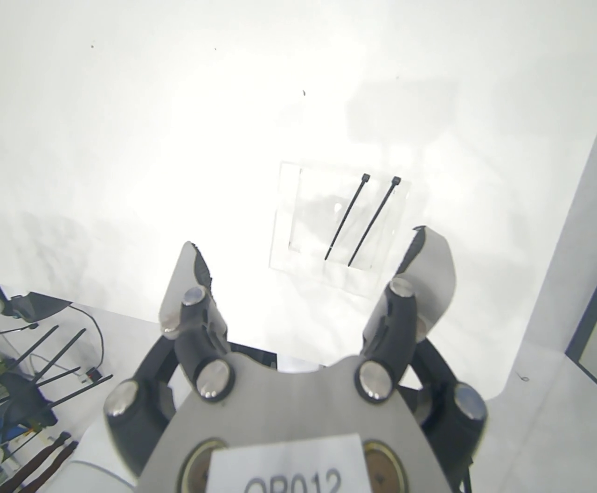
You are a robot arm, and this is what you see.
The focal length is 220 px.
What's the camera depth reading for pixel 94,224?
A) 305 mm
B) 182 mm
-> A
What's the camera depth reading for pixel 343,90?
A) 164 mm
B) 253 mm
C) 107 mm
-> A
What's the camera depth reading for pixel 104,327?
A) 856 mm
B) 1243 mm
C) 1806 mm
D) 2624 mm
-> C
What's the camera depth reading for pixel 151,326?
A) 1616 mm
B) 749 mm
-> A
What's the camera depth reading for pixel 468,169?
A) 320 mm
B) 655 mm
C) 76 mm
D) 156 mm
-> D
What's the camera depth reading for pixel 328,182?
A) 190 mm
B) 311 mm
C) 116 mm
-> A
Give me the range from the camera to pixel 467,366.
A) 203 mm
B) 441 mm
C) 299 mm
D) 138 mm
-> A
